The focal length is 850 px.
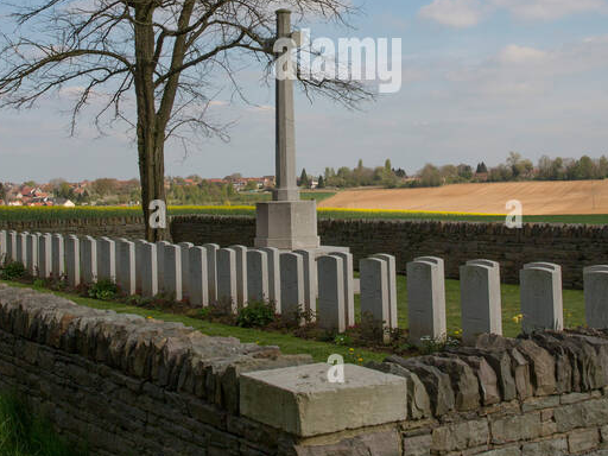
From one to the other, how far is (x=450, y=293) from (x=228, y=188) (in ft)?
89.1

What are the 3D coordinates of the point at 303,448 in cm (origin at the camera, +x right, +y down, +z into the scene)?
(0, 85, 349)

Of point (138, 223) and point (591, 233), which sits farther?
point (138, 223)

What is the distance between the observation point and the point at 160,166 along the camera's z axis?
1804 centimetres

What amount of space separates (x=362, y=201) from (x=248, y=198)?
14.6 feet

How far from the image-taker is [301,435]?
11.4ft

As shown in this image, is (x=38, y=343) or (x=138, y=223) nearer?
(x=38, y=343)

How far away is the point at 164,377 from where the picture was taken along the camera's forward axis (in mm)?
4637

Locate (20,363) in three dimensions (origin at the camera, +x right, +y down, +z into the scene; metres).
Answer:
(-2.09, 0.98, 6.58)

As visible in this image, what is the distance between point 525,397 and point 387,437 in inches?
31.6

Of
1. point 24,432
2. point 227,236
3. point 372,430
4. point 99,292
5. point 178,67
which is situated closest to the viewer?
point 372,430

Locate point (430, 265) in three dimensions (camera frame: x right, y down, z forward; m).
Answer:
(1.24, 0.35, 8.44)

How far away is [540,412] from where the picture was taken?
413cm

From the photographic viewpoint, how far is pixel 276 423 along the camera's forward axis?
3640 mm

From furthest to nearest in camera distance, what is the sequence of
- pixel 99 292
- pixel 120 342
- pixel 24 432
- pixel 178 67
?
1. pixel 178 67
2. pixel 99 292
3. pixel 24 432
4. pixel 120 342

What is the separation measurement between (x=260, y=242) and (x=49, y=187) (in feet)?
94.3

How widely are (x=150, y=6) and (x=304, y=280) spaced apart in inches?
361

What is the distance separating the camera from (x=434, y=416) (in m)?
3.80

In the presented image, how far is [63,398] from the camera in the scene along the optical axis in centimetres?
592

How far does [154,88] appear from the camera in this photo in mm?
18026

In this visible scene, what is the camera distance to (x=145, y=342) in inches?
194

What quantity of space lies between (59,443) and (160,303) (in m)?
6.88

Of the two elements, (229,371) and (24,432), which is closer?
(229,371)
